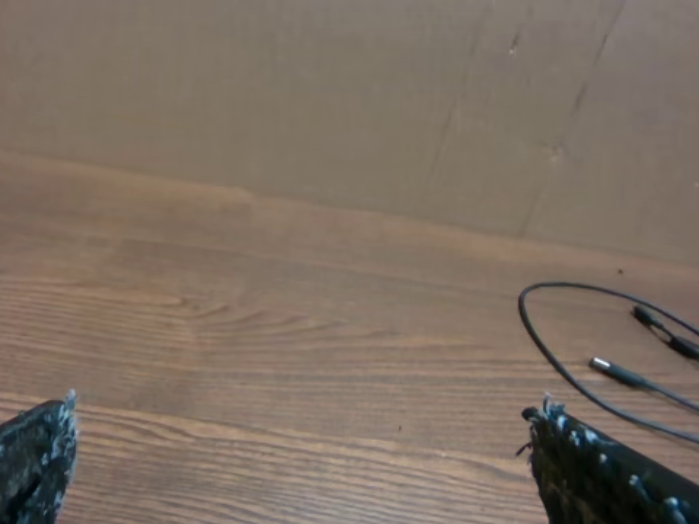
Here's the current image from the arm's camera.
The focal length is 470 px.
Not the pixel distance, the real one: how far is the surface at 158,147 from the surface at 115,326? I get 31.7 centimeters.
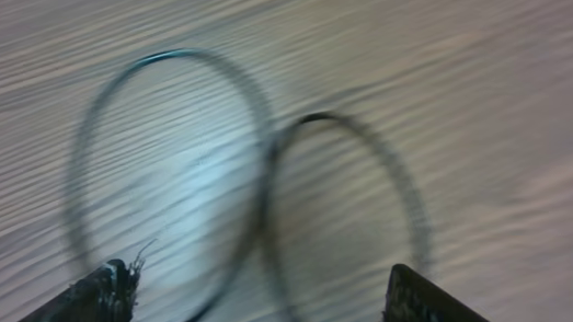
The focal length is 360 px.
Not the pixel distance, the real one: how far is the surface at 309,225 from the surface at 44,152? I get 19.5 centimeters.
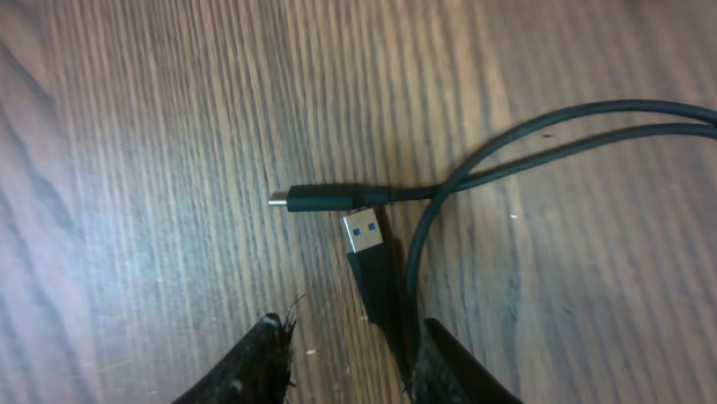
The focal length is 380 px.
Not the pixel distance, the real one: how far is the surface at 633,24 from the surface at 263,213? I get 15.1 centimeters.
